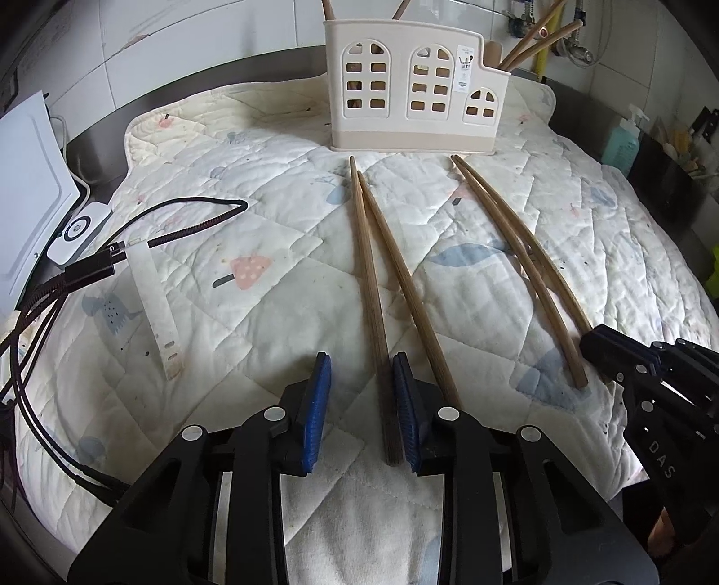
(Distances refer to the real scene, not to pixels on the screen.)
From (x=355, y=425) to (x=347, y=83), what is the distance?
268 millimetres

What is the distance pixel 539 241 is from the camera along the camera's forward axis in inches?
6.99

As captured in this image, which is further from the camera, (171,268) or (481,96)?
(481,96)

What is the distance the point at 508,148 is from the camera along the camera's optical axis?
0.953 feet

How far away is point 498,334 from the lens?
0.436 feet

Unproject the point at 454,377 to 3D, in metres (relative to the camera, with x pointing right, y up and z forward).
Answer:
(0.043, -0.040, 0.120)

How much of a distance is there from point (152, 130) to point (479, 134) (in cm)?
46.1

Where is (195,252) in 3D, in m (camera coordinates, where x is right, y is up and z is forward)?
(-0.118, 0.027, 0.169)

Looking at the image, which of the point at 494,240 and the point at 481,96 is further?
the point at 481,96

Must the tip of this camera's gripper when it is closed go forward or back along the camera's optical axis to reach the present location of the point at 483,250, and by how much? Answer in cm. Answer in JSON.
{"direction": "forward", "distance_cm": 3.9}

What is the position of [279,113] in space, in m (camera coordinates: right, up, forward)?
(-0.122, 0.261, 0.335)

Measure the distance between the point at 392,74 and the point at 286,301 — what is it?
220 millimetres

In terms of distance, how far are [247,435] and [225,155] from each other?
0.316m

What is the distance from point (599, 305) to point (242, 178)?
12.42 inches

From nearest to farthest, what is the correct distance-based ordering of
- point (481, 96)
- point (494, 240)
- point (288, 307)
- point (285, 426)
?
point (285, 426), point (288, 307), point (494, 240), point (481, 96)

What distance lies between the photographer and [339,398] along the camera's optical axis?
4.53 inches

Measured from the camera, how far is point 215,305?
0.142 metres

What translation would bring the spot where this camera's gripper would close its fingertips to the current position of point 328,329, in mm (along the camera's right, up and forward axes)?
(-17, 16, 4)

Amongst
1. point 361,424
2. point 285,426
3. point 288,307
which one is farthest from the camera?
point 288,307

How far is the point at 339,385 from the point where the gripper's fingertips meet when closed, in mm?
17

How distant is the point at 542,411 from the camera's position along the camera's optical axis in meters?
0.105

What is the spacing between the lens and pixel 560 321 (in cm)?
13.2

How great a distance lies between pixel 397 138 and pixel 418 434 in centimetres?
26.6

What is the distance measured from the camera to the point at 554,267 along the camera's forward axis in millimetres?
154

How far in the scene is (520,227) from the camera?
18.1cm

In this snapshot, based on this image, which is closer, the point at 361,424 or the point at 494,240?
the point at 361,424

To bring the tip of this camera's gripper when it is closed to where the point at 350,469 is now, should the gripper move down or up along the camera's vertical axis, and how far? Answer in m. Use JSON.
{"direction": "down", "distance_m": 0.038}
